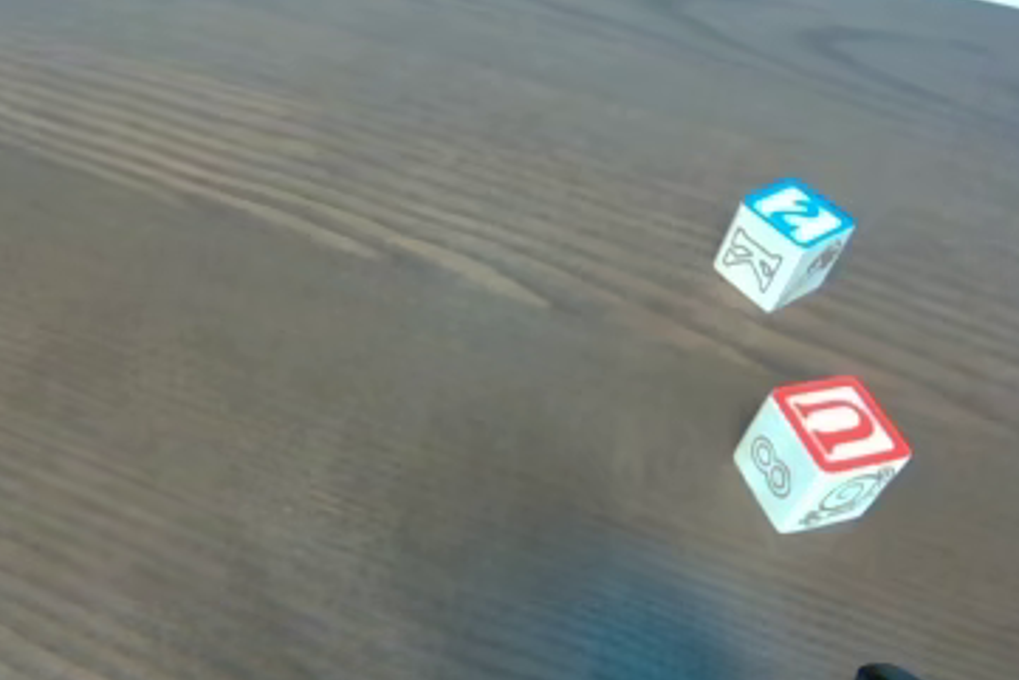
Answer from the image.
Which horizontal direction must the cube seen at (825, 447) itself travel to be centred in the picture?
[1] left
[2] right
1
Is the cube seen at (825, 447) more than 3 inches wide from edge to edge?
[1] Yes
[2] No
2
